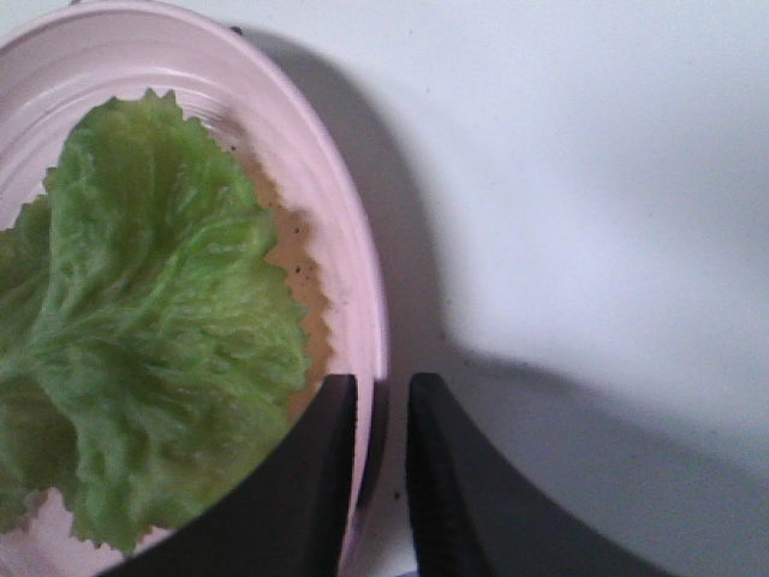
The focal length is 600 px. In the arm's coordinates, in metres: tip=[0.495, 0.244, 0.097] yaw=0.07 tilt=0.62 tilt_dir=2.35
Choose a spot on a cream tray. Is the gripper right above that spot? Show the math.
Cream tray: pixel (261, 106)
Going straight down, the gripper lands at: (438, 401)
Error right in the image ≈ -0.050 m
Error up in the image ≈ 0.080 m
Image right, in the arm's axes = (cos(yaw), sin(yaw)) = (cos(0.07), sin(0.07)) = (0.998, 0.070)
Image up, in the arm's axes = (-sin(yaw), cos(yaw)) = (-0.070, 0.998)
Move = error right · image right + error up · image up = -0.050 · (0.998, 0.070) + 0.080 · (-0.070, 0.998) = (-0.056, 0.076) m
New position = tip + move = (0.495, 0.244) + (-0.056, 0.076) = (0.439, 0.320) m
Distance to move = √((-0.056)² + 0.076²) = 0.094 m
Lined up (within 0.02 m)? 0.094 ≥ 0.02, so no
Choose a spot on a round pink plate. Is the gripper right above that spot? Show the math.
Round pink plate: pixel (326, 194)
Going straight down, the gripper lands at: (438, 401)
Error right in the image ≈ -0.029 m
Error up in the image ≈ 0.054 m
Image right, in the arm's axes = (cos(yaw), sin(yaw)) = (cos(0.07), sin(0.07)) = (0.998, 0.070)
Image up, in the arm's axes = (-sin(yaw), cos(yaw)) = (-0.070, 0.998)
Move = error right · image right + error up · image up = -0.029 · (0.998, 0.070) + 0.054 · (-0.070, 0.998) = (-0.033, 0.052) m
New position = tip + move = (0.495, 0.244) + (-0.033, 0.052) = (0.462, 0.296) m
Distance to move = √((-0.033)² + 0.052²) = 0.062 m
Lined up (within 0.02 m)? 0.062 ≥ 0.02, so no
